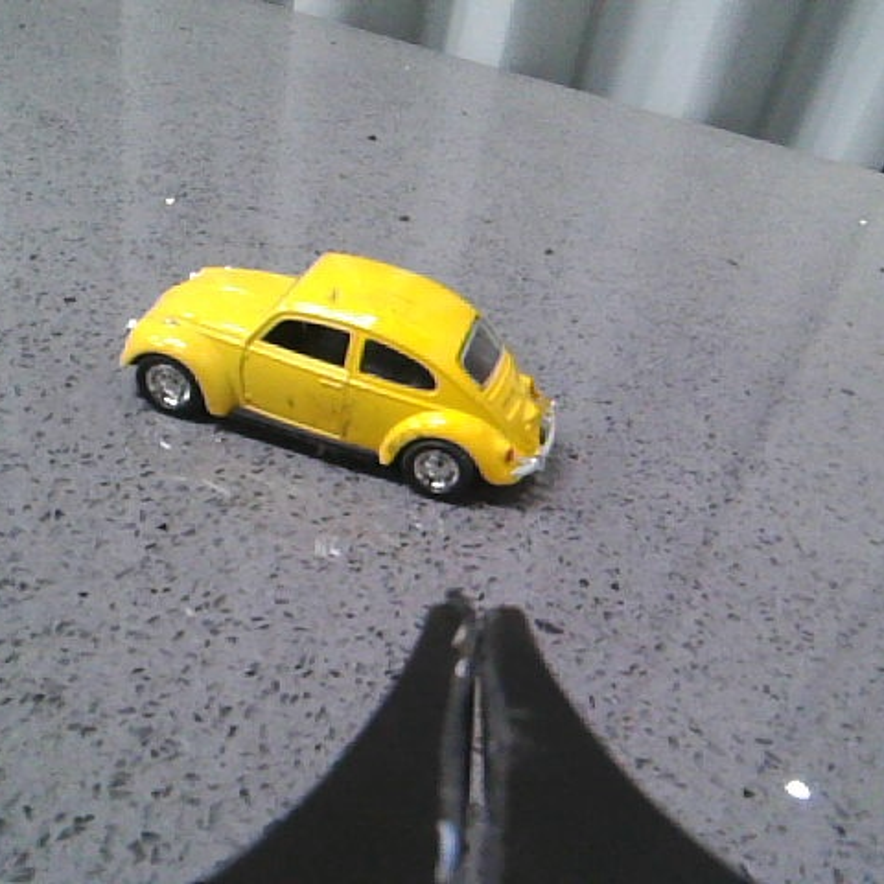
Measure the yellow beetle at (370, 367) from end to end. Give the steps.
Physical span ≈ 10.3 cm
Opposite edges: (157, 301), (553, 425)
Span in pixels = √((553 - 157)² + (425 - 301)²) = 415 px
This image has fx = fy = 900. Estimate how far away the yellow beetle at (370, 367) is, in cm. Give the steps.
Depth = focal length × physical span / span in pixels = 900 × 10.3 / 415 = 22.3 cm
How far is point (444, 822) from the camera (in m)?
0.068
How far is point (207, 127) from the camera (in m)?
0.389
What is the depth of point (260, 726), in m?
0.159
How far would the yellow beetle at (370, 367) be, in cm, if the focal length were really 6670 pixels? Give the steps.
Depth = focal length × physical span / span in pixels = 6670 × 10.3 / 415 = 165.5 cm
